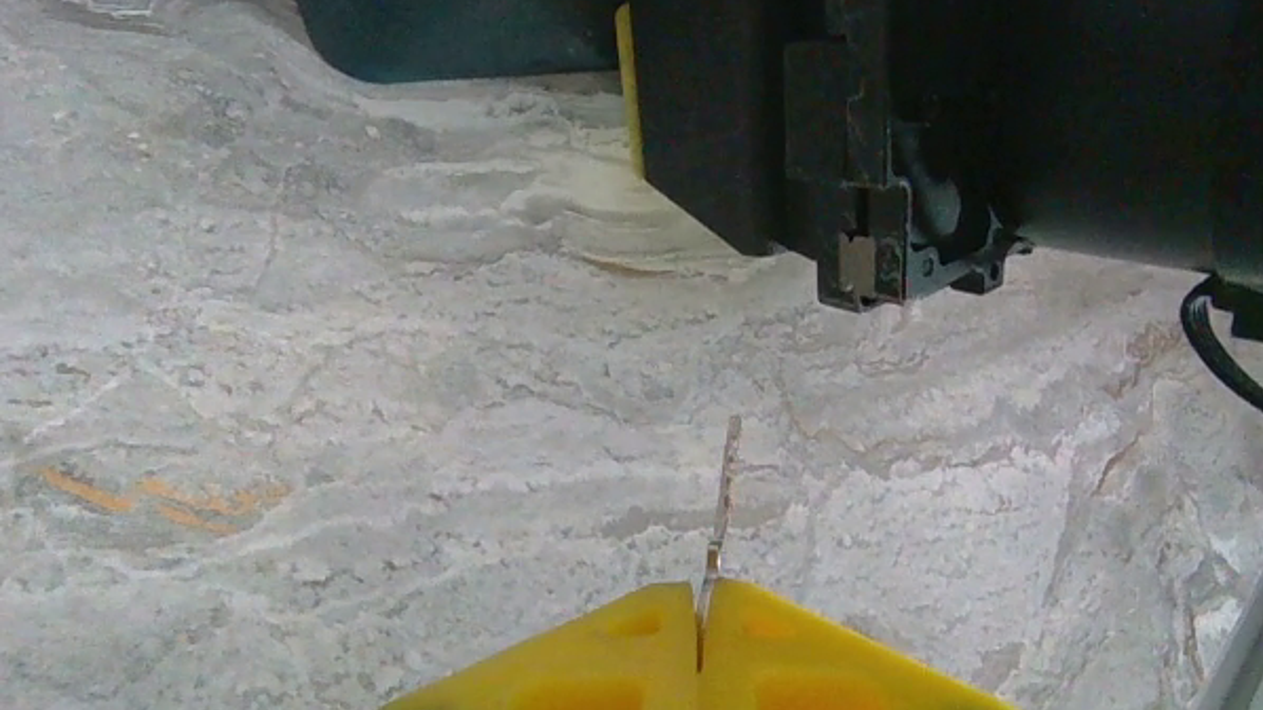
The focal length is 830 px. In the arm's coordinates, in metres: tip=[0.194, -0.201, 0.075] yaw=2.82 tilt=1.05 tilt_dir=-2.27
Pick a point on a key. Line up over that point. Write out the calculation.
Key: at (723, 495)
Spot straight below the gripper: (488, 668)
Gap right in the image: about 0.047 m
Gap up in the image: about 0.036 m
Image right, in the arm's axes = (cos(yaw), sin(yaw)) = (cos(2.82), sin(2.82)) = (-0.949, 0.316)
Image up, in the arm's axes = (-sin(yaw), cos(yaw)) = (-0.316, -0.949)
Move = gap right * image right + gap up * image up = 0.047 * (-0.949, 0.316) + 0.036 * (-0.316, -0.949) = (-0.056, -0.019) m
New position = tip + move = (0.194, -0.201) + (-0.056, -0.019) = (0.138, -0.220) m
Distance to move = sqrt((-0.056)^2 + (-0.019)^2) = 0.059 m
Lined up before the move (within 0.02 m)? 0.059 >= 0.02, so no
